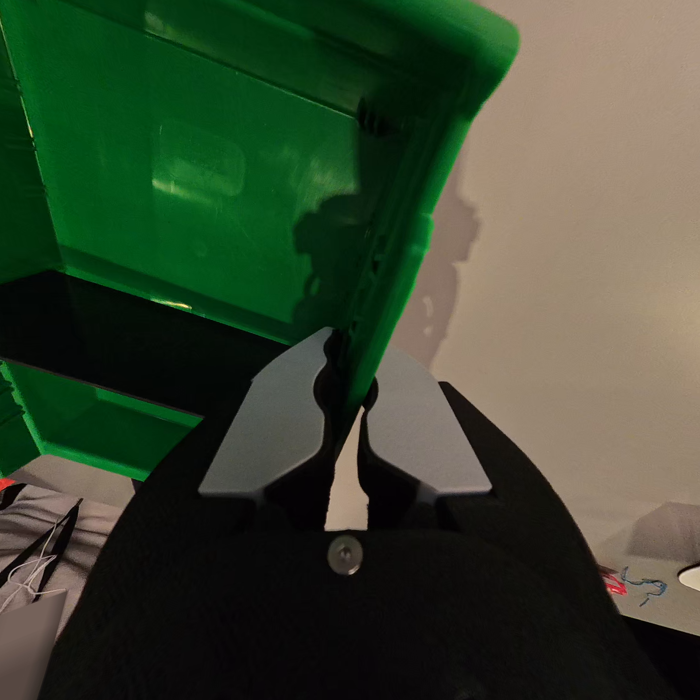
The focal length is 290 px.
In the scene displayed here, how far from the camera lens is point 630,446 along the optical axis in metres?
0.22

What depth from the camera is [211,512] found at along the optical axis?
6.0cm

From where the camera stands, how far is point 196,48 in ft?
0.40

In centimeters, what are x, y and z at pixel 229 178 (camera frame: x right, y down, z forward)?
(-6.2, -8.9, 15.2)

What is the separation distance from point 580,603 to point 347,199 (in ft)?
0.52

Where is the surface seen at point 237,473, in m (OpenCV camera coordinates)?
(-0.026, 0.028, 0.068)

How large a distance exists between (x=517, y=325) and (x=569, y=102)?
105mm

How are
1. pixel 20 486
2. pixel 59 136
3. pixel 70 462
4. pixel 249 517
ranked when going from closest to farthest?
pixel 249 517
pixel 59 136
pixel 70 462
pixel 20 486

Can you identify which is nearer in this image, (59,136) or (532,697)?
(532,697)

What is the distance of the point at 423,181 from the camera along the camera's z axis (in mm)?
73

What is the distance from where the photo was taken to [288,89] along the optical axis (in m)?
0.13

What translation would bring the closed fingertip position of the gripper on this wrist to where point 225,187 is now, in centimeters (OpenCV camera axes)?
(-6.4, -7.8, 0.9)

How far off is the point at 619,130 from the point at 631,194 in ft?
0.10

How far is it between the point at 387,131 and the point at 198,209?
10.7 cm

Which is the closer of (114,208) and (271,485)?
(271,485)

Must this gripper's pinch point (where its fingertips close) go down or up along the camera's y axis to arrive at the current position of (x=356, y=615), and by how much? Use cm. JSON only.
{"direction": "down", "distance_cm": 4.6}

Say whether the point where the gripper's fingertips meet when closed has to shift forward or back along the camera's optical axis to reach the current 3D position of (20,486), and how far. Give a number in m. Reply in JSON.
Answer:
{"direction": "forward", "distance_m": 0.326}

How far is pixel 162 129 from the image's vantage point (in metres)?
0.14

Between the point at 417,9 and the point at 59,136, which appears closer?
the point at 417,9

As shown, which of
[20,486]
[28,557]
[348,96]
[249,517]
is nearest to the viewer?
[249,517]

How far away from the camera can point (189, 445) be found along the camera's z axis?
0.07 m

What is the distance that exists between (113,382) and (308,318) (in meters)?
0.11

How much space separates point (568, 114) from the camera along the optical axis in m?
0.12

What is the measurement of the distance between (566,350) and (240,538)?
205mm

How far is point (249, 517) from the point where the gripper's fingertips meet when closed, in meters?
0.10

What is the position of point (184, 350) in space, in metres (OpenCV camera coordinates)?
(-0.098, 0.000, 0.173)

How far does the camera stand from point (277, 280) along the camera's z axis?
0.584 ft
